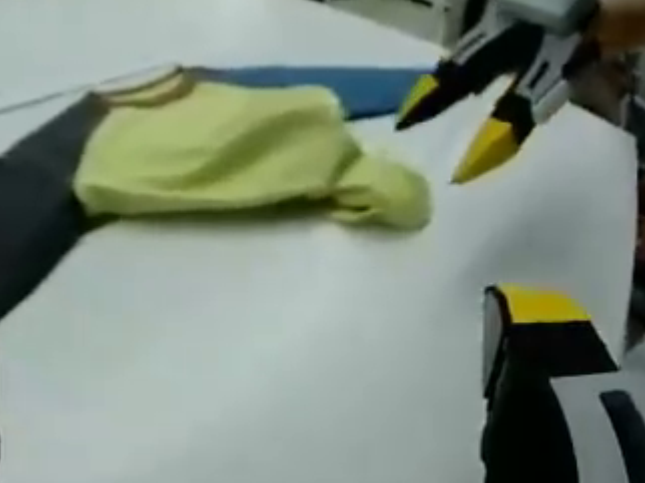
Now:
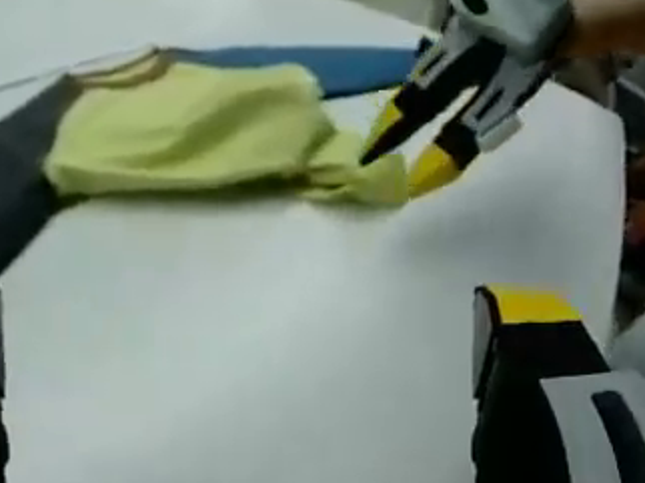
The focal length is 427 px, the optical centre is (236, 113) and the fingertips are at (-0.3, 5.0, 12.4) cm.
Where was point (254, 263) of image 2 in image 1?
[285, 284]
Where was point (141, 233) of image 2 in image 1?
[173, 254]
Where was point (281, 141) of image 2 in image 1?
[310, 163]
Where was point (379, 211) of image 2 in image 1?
[403, 233]
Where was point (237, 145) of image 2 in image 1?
[267, 167]
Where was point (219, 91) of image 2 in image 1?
[249, 112]
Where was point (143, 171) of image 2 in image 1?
[176, 192]
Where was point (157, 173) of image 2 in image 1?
[189, 194]
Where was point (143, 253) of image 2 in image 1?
[176, 273]
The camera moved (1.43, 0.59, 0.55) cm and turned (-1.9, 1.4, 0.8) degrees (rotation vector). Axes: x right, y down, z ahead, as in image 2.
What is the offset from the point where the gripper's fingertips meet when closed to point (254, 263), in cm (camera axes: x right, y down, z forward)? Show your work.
Same point in image 1: (285, 284)
Lens distortion: too large to triangulate
Depth ≈ 24.9 cm
Right of the camera ≈ 1.1 cm
Down from the camera ≈ 9.2 cm
From the fingertips = (right, down, depth) − fingertips = (1.1, 9.2, 24.9) − (-0.3, 5.0, 12.4) = (1.4, 4.2, 12.5) cm
Between the fingers? no
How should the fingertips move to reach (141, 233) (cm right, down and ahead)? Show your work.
Same point in image 1: (173, 254)
Lens distortion: small
With the camera's turn undone = (173, 254) rotated by (1.9, -1.4, -0.8) degrees = (165, 240)
Shift in x = 165 − 141 = 24 px
Pixels from centre = 165 − 236 = -71 px
Depth = (focal length × move right − pixels from centre × move ahead) / shift = (427 × 1.43 − (-71) × 0.55) / 24 = (610.61 − (-39.05)) / 24 = 649.66 / 24 = 27.1 cm
Right of the camera ≈ -6.3 cm
Down from the camera ≈ 8.0 cm
From the fingertips = (right, down, depth) − fingertips = (-6.3, 8.0, 27.1) − (-0.3, 5.0, 12.4) = (-6.0, 3.0, 14.7) cm
Between the fingers? no
